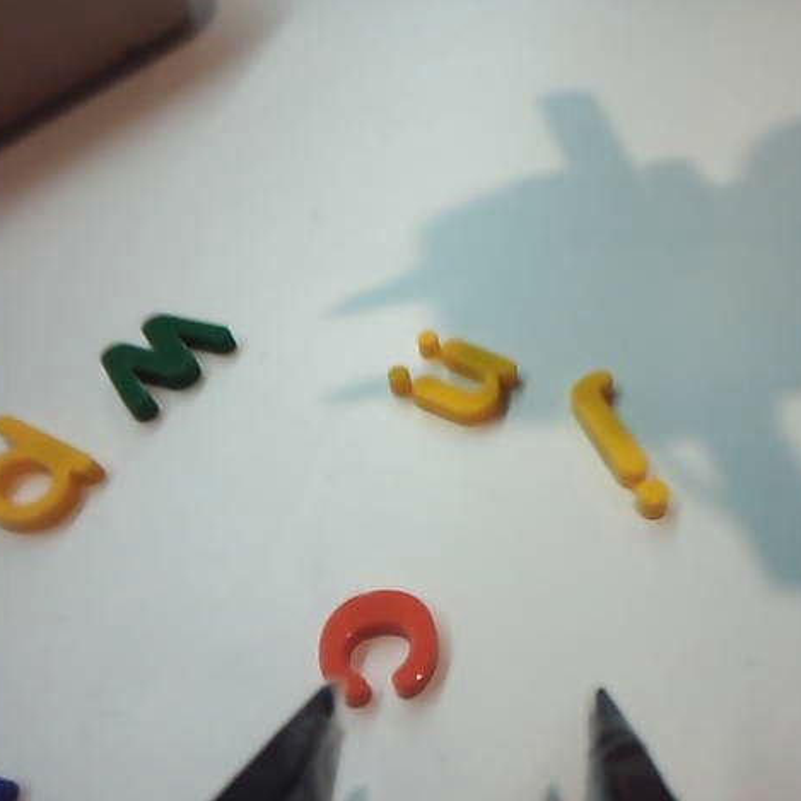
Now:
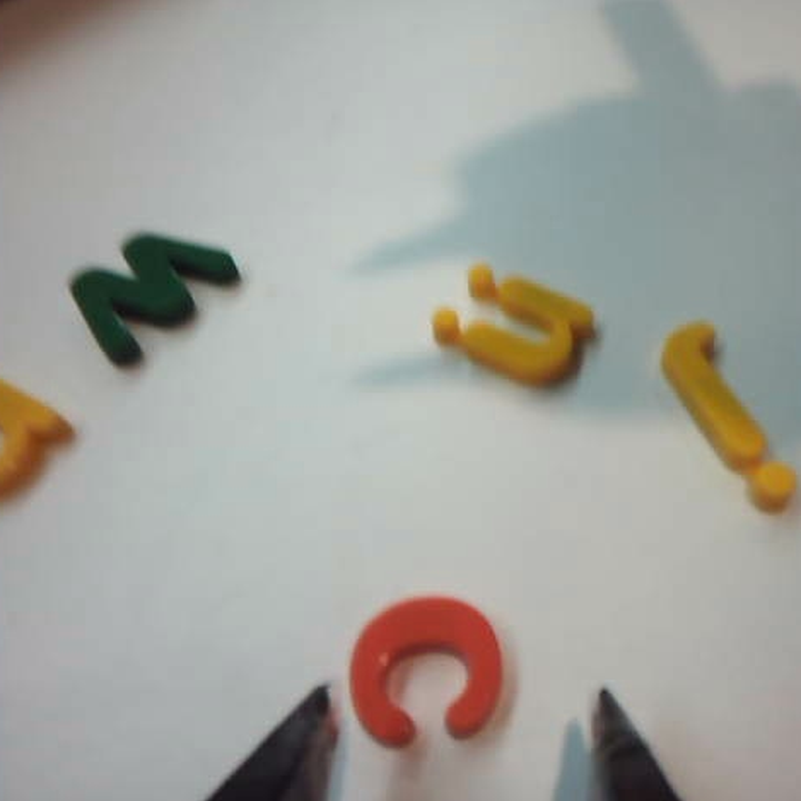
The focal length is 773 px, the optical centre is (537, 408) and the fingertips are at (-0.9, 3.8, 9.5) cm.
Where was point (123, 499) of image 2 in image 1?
[145, 524]
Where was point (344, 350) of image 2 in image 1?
[318, 402]
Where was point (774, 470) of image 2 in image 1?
[654, 485]
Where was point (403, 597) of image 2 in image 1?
[363, 591]
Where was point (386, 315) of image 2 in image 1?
[353, 372]
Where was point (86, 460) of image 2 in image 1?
[115, 495]
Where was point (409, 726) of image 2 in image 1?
[367, 690]
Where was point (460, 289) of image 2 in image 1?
[412, 350]
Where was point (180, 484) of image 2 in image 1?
[189, 511]
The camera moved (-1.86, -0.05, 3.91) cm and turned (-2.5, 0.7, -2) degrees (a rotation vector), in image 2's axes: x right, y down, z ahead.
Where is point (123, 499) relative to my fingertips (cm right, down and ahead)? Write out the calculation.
In image 1: (145, 524)
Lens distortion: small
With the camera's turn undone = (145, 524) rotated by (2.5, -0.7, 2) degrees = (132, 476)
Parallax in y = 476 − 499 = -23 px
Pixels from centre = 476 − 408 = 68 px
Depth = (focal length × move down − pixels from centre × move ahead) ÷ parallax = (773 × (-0.05) − 68 × 3.91) ÷ (-23) = (-38.65 − 265.88) ÷ (-23) = -304.53 ÷ (-23) = 13.2 cm
Right of the camera = (x − centre x) × depth ÷ focal length = (123 − 537) × 13.2 ÷ 773 = -7.1 cm
Down from the camera = (y − centre y) × depth ÷ focal length = (499 − 408) × 13.2 ÷ 773 = 1.6 cm
From the fingertips = (right, down, depth) − fingertips = (-7.1, 1.6, 13.2) − (-0.9, 3.8, 9.5) = (-6.2, -2.2, 3.7) cm
Would the fingertips close on that exact spot? no
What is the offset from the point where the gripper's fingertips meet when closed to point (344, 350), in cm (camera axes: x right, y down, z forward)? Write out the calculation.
In image 1: (318, 402)
Lens distortion: small
With the camera's turn undone = (318, 402) rotated by (2.5, -0.7, 2) degrees = (308, 360)
Parallax in x = 308 − 344 = -36 px
Pixels from centre = 308 − 537 = -229 px
Depth = (focal length × move right − pixels from centre × move ahead) ÷ parallax = (773 × (-1.86) − (-229) × 3.91) ÷ (-36) = (-1437.78 − (-895.39)) ÷ (-36) = -542.39 ÷ (-36) = 15.1 cm
Right of the camera = (x − centre x) × depth ÷ focal length = (344 − 537) × 15.1 ÷ 773 = -3.8 cm
Down from the camera = (y − centre y) × depth ÷ focal length = (350 − 408) × 15.1 ÷ 773 = -1.1 cm
From the fingertips = (right, down, depth) − fingertips = (-3.8, -1.1, 15.1) − (-0.9, 3.8, 9.5) = (-2.9, -4.9, 5.6) cm
Would the fingertips close on that exact spot? no
